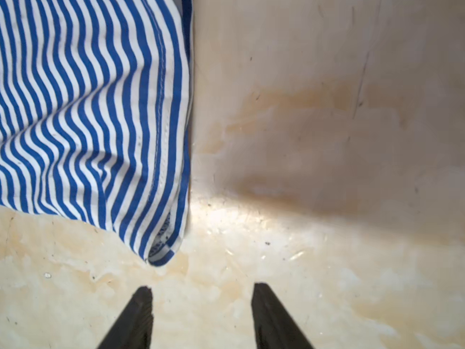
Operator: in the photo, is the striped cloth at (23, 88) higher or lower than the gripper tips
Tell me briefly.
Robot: In the photo, the striped cloth at (23, 88) appears higher than the gripper tips.
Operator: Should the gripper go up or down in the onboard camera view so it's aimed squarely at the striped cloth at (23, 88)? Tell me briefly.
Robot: Up, in the camera frame.
